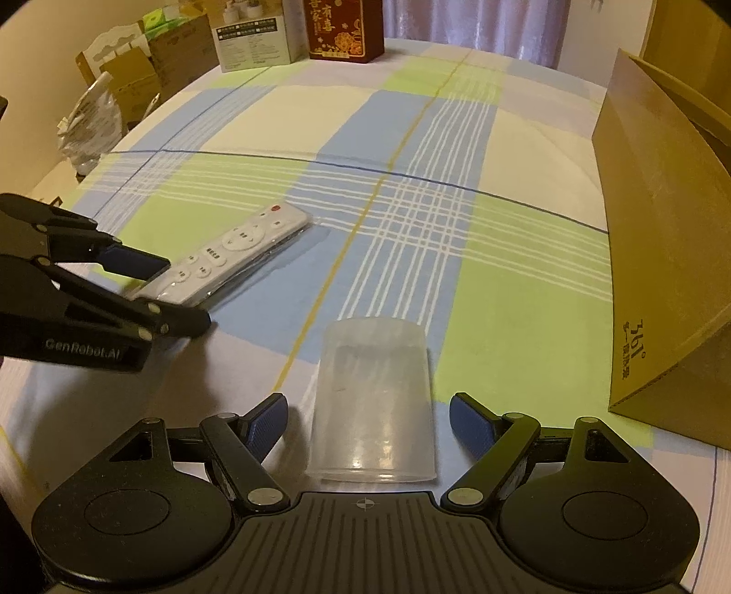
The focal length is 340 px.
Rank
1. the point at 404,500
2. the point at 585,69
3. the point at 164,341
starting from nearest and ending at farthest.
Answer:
the point at 404,500 → the point at 164,341 → the point at 585,69

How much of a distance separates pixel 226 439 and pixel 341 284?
0.448 feet

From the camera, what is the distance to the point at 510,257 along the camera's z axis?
0.694 ft

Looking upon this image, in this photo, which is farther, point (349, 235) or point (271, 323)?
point (349, 235)

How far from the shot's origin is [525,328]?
0.18 meters

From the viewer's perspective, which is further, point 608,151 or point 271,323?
point 608,151

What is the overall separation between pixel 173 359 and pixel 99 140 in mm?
1122

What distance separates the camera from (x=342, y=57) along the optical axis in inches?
16.16

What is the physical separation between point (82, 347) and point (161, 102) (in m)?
1.17

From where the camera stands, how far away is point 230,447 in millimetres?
74

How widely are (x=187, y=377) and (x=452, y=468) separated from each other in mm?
150

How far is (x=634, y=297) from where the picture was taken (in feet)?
0.52

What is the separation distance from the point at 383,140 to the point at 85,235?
25.6cm

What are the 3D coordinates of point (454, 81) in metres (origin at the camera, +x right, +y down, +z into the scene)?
(0.121, -0.313, 0.366)

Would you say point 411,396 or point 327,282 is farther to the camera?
point 327,282

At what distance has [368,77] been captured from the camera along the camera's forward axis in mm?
378

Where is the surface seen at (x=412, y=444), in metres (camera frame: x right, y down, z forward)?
(0.019, 0.048, 0.122)

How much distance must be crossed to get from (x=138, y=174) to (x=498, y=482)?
1.370 ft

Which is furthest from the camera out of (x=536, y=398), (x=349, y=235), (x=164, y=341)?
(x=349, y=235)

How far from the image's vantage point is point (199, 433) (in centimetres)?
8.1

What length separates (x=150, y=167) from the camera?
12.03 inches

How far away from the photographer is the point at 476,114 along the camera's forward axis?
315 millimetres

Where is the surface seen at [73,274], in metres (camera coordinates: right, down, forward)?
(-0.123, -0.018, 0.106)
